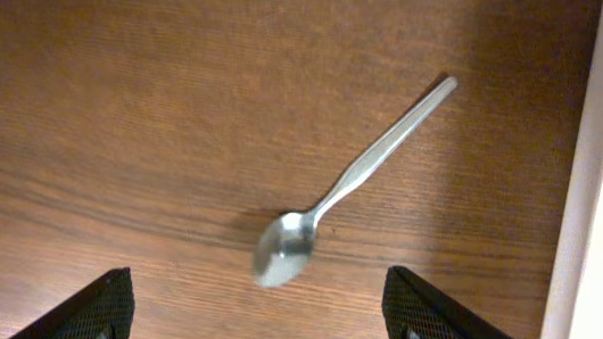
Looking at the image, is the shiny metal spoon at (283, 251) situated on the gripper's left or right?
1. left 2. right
2. right
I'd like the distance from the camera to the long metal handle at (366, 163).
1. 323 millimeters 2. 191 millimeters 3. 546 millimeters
2. 191 millimeters
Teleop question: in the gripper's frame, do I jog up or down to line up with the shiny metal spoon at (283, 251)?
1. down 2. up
1. down
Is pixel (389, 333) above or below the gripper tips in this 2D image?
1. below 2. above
1. below
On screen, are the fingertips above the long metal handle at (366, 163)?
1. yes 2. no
2. no
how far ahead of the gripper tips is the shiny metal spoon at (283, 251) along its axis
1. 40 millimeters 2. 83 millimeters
2. 83 millimeters
